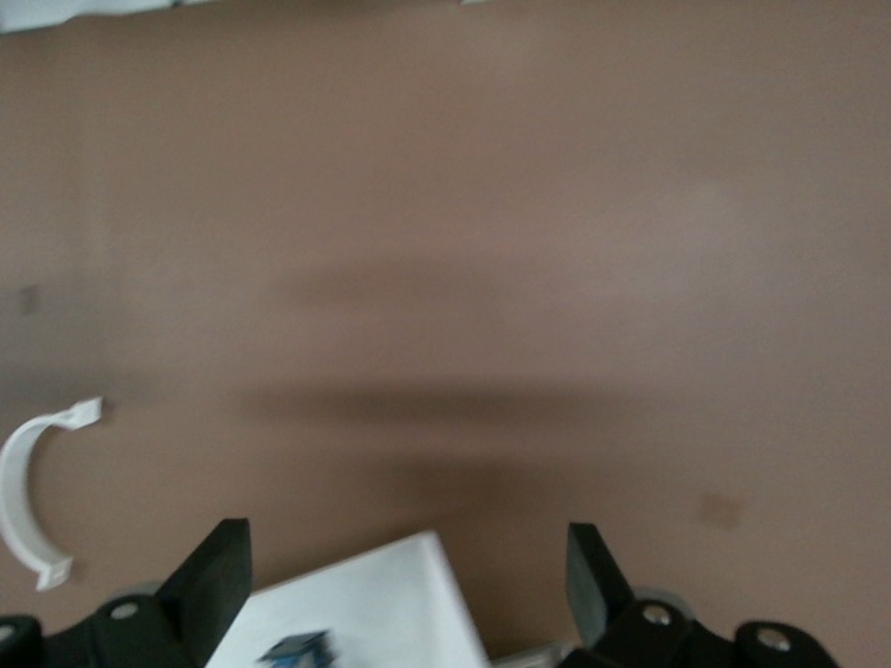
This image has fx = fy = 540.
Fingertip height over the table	0.291 m
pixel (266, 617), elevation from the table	0.134 m
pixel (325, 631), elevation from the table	0.133 m
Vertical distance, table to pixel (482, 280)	0.000 m
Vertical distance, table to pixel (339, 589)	0.135 m
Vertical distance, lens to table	0.446 m
